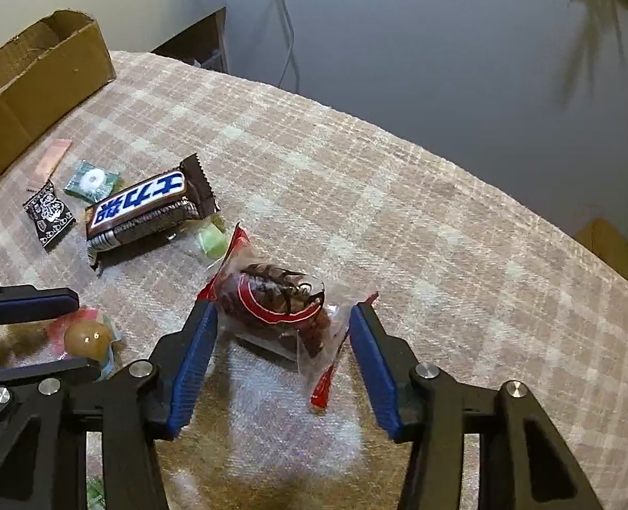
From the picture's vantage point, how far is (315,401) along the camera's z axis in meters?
0.129

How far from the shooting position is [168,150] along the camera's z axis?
183 millimetres

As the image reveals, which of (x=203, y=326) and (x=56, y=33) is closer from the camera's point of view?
(x=203, y=326)

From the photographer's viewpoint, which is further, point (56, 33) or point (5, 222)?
point (56, 33)

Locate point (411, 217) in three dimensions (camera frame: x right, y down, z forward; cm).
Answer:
(5.5, -2.0, 17.3)

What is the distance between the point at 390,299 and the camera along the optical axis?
0.153m

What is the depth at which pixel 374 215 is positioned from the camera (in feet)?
0.564

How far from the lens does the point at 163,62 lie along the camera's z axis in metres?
0.226

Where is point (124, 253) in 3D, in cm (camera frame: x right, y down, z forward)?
(-10.2, 0.1, 15.1)

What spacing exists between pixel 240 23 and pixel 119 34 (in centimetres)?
30.8

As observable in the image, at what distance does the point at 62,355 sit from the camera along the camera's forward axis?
0.123 metres

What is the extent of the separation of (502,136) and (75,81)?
26.27 inches

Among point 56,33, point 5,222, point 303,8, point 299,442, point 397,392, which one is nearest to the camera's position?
point 397,392

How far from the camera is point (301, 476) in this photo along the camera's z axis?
4.55 inches

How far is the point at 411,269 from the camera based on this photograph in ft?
0.526

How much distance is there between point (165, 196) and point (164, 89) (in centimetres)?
13.0

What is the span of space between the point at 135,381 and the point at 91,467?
10.0 cm

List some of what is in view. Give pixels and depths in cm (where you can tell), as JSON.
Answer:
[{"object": "bench", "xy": [432, 237], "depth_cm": 16.9}, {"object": "clear red-edged packet", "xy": [277, 309]}, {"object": "cardboard box", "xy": [8, 108]}]
